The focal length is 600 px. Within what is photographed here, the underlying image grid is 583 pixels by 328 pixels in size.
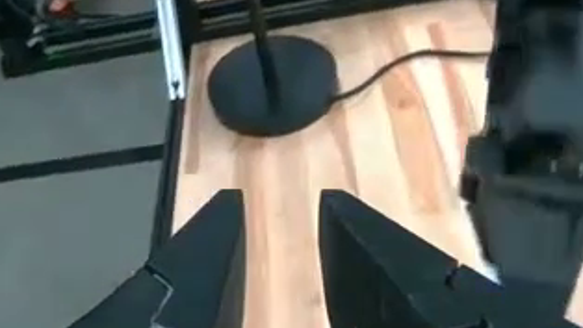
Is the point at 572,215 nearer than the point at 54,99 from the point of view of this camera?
Yes

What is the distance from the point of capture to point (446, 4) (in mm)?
777

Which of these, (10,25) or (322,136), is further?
(10,25)

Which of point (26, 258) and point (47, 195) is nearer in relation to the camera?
point (26, 258)

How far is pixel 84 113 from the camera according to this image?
6.775 ft

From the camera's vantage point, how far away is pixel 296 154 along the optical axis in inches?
25.28

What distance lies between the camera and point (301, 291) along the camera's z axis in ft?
1.750

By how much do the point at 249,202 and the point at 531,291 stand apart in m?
0.371

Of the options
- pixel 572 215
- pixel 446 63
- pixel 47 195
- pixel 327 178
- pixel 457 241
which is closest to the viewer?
pixel 572 215

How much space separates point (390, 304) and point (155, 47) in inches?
30.37

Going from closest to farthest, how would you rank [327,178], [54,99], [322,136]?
1. [327,178]
2. [322,136]
3. [54,99]

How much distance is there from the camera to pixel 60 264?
5.363 ft

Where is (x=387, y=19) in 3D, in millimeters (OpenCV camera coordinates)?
(121, -186, 776)

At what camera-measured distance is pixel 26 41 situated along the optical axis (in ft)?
2.626

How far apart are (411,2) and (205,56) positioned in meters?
0.276

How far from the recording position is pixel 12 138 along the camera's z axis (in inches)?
80.09

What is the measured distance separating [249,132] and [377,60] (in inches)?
7.16

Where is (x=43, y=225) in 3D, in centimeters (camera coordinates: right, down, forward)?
(-73.2, 18.1, 173.9)

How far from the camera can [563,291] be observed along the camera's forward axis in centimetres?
26.4

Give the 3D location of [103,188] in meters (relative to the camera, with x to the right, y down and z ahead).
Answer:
(-0.574, 0.072, 1.804)

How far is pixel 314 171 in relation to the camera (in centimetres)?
62.2

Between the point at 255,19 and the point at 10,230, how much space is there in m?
1.408

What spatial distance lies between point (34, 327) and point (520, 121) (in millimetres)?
1531
